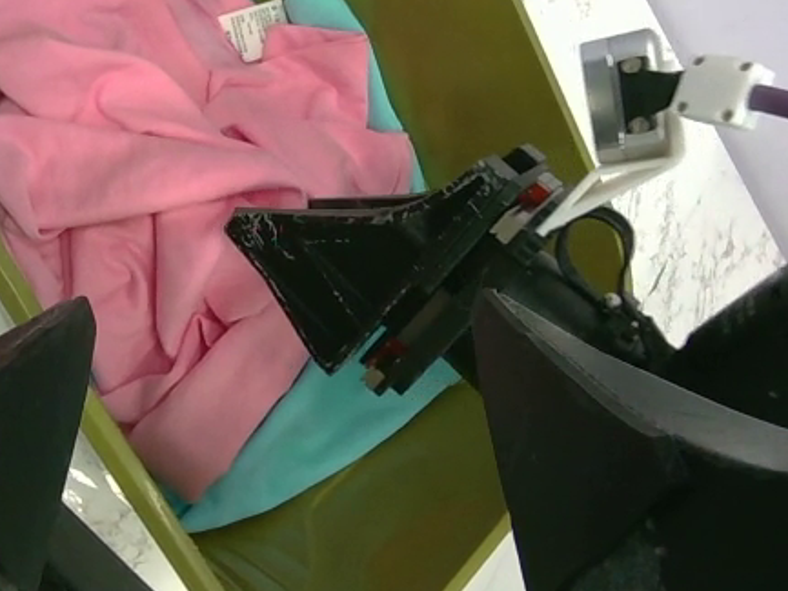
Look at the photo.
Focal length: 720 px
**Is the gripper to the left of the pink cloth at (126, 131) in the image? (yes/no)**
no

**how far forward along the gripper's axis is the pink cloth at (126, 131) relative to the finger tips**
16.3 cm along the approach axis.

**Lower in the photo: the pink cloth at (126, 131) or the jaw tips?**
The jaw tips are lower in the photo.

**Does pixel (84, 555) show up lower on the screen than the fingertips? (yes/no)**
Yes.

